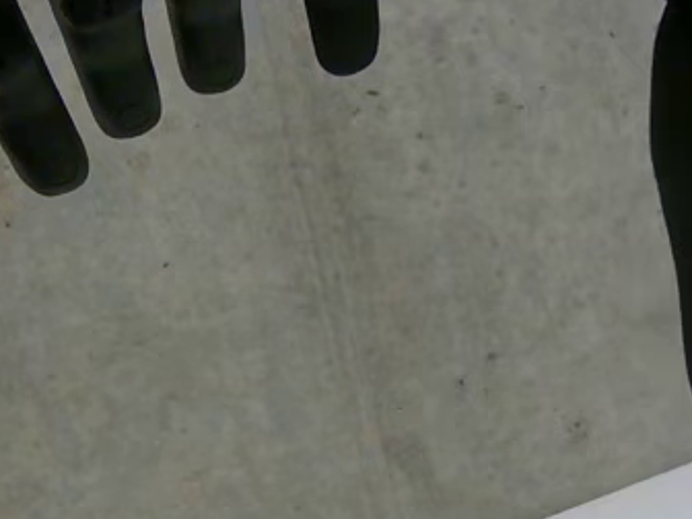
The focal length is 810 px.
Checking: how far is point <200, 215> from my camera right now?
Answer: 26.8 in.
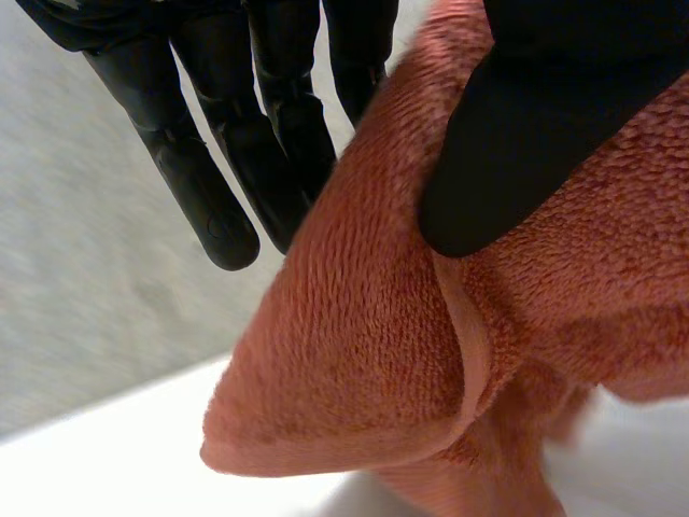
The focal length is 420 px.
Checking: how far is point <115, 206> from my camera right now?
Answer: 19.9 in.
